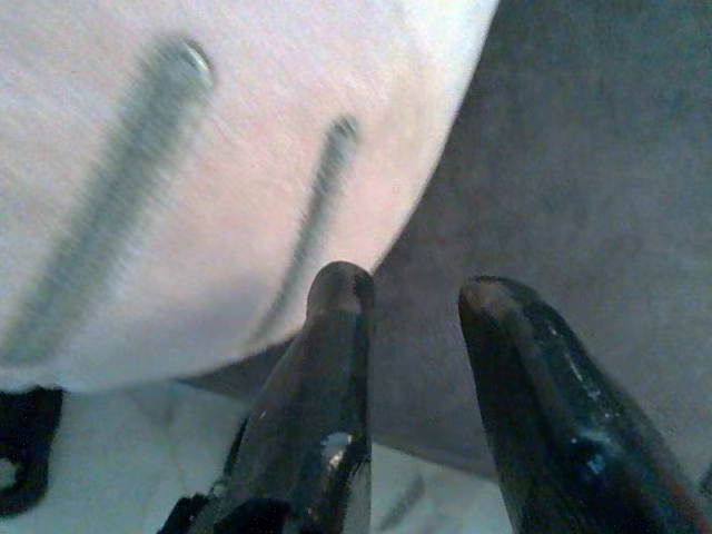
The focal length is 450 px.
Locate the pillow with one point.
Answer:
(213, 144)

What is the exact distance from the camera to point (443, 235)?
0.819 ft

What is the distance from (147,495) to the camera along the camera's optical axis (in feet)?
2.019

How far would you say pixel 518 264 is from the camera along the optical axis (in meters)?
0.260

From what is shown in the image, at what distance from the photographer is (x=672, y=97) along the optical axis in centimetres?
29.6

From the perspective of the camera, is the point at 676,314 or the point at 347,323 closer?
the point at 347,323

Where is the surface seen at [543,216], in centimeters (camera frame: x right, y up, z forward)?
(11.2, 2.6, 26.2)

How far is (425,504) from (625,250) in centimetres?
58.3

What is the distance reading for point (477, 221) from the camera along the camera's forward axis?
0.832 feet

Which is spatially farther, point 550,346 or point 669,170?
point 669,170

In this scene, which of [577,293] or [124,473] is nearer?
[577,293]

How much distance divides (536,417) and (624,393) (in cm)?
1.3

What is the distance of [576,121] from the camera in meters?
0.272

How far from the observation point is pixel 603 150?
0.275m

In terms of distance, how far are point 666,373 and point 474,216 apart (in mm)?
177

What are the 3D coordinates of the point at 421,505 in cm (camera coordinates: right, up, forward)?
(10.8, -38.8, 70.2)

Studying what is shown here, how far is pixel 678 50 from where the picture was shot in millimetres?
304

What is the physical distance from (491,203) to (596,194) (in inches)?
2.86
